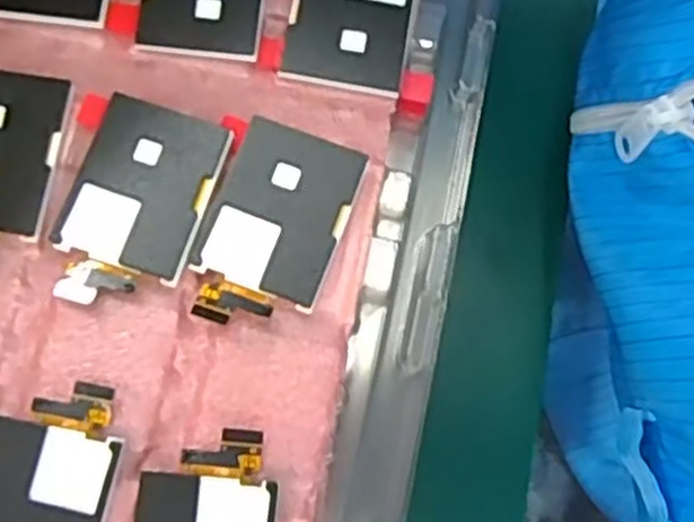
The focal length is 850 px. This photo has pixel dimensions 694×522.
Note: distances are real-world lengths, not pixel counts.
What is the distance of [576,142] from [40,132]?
0.18 meters

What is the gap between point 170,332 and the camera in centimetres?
22.5

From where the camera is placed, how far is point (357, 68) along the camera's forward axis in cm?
24.6

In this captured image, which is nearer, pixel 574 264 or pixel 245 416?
pixel 245 416

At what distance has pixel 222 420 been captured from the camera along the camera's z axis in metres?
0.21

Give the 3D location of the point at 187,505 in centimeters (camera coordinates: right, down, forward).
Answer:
(-4.0, 6.1, 20.8)

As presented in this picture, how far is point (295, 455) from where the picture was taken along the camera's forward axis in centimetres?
21.7

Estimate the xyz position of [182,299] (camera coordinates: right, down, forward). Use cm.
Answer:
(-4.5, 1.1, 22.8)

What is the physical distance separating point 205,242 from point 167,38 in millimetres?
62

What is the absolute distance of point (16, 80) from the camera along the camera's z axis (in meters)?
0.23

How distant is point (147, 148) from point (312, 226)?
5.0cm

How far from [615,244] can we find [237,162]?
119mm

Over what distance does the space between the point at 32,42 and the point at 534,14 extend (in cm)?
20.9

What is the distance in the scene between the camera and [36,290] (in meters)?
0.23

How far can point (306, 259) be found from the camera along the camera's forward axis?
0.747 ft

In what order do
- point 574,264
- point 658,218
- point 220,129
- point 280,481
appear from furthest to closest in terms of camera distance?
point 574,264 → point 658,218 → point 220,129 → point 280,481

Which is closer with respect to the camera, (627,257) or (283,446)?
(283,446)

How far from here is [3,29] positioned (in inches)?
9.77

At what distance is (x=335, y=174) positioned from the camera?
235 millimetres

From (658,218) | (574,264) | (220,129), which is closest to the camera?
(220,129)

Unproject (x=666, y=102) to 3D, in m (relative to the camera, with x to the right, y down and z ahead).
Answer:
(0.087, -0.043, 0.239)

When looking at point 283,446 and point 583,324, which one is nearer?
point 283,446

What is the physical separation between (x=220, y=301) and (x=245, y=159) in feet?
0.13
